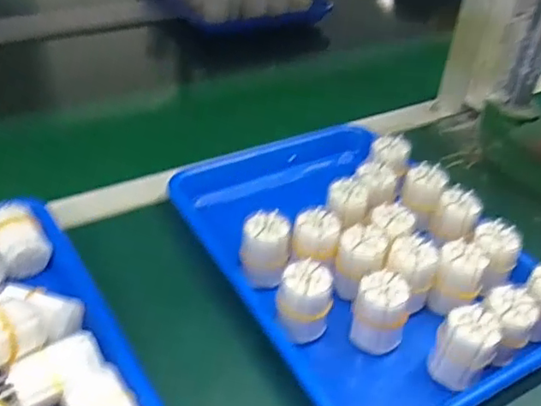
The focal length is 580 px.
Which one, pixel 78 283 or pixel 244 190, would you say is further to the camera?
pixel 244 190

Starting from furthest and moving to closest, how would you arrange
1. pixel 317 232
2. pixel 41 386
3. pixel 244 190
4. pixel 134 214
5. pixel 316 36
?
pixel 316 36, pixel 244 190, pixel 134 214, pixel 317 232, pixel 41 386

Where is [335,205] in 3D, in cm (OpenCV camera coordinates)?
(5.8, 0.2, 51.5)

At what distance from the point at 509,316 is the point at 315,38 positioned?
0.714m

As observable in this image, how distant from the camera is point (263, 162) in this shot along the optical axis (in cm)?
62.7

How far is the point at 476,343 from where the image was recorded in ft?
1.317

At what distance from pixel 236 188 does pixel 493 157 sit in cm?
30.7

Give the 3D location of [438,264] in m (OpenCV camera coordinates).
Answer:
(0.135, 0.049, 0.466)

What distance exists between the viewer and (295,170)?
25.04 inches

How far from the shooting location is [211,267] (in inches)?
18.85

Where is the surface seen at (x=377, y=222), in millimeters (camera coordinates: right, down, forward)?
(90, 16, 490)

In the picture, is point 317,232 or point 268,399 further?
point 317,232

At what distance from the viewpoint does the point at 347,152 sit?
658mm

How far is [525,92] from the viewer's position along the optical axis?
68.1cm

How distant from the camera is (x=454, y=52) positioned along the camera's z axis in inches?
28.92

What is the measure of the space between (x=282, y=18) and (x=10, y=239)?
0.629 metres

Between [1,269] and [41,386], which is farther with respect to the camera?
[1,269]

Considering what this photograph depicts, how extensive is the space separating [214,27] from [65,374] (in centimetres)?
64.5

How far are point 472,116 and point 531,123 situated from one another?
0.305ft

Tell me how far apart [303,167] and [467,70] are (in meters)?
0.260

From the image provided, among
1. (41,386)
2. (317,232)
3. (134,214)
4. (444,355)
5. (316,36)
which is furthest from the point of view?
(316,36)

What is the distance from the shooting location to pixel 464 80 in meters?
0.734

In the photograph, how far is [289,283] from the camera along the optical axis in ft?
1.411
